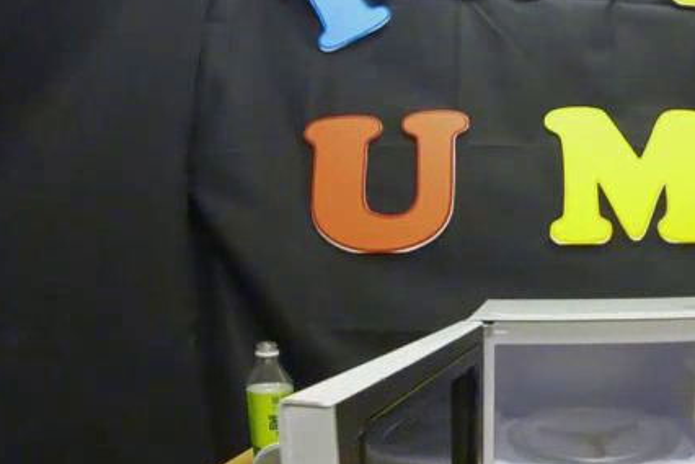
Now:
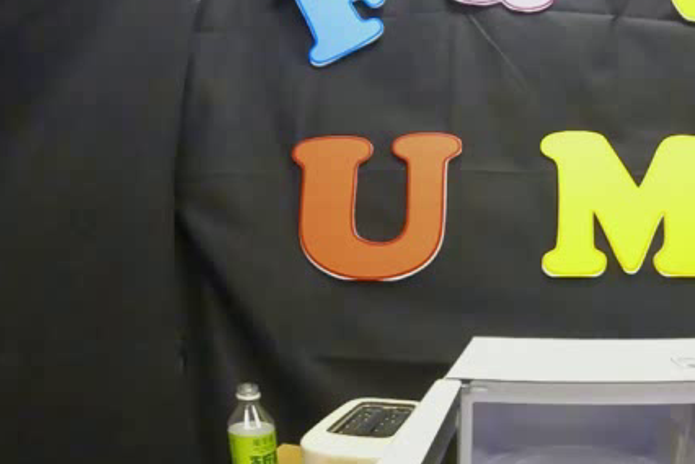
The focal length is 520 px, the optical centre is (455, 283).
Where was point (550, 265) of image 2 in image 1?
[558, 233]
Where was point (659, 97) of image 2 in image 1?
[656, 75]
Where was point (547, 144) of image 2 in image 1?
[550, 120]
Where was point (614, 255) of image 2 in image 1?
[619, 223]
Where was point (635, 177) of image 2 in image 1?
[636, 149]
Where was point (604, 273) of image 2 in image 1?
[610, 240]
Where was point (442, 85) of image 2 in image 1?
[448, 67]
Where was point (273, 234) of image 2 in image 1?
[285, 210]
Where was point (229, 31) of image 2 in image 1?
[239, 21]
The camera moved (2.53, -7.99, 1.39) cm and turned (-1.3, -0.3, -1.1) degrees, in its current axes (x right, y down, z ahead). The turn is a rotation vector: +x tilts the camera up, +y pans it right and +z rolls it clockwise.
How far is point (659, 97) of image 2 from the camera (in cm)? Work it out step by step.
In image 1: (656, 75)
Lens distortion: too large to triangulate
Estimated depth ≈ 87.5 cm
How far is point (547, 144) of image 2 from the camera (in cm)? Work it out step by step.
In image 1: (550, 120)
Lens distortion: too large to triangulate
Estimated depth ≈ 89.2 cm
